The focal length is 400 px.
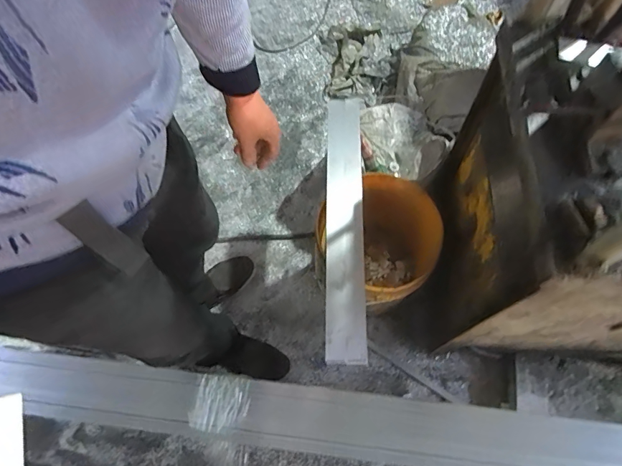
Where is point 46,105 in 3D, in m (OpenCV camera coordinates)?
(-0.151, -0.074, 0.246)

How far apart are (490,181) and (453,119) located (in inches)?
19.90

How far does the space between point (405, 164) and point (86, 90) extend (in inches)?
37.06

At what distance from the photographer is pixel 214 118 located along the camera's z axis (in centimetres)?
144.6

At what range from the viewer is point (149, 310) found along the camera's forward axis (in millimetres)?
634

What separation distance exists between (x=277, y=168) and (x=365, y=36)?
658 mm

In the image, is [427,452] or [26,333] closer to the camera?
[26,333]

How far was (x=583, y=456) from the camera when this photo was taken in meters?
0.763

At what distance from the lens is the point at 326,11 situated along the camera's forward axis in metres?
1.654

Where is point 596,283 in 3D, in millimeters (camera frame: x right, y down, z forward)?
(357, 63, 477)

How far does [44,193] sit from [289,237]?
1.012 m

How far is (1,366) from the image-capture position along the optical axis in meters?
0.985

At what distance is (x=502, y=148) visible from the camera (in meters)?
0.677

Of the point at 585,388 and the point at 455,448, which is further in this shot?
the point at 585,388

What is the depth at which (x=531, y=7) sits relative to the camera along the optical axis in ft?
1.978

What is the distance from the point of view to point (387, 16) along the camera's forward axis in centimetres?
159.0

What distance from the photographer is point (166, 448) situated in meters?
1.063

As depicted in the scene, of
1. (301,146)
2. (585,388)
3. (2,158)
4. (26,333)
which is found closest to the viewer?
(2,158)

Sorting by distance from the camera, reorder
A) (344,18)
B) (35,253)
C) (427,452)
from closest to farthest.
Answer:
1. (35,253)
2. (427,452)
3. (344,18)

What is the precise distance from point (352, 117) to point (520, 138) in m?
0.461

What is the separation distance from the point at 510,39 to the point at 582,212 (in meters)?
0.335

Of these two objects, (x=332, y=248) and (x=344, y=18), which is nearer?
(x=332, y=248)

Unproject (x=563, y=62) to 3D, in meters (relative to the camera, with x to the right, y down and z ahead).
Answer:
(0.372, -0.252, 0.565)
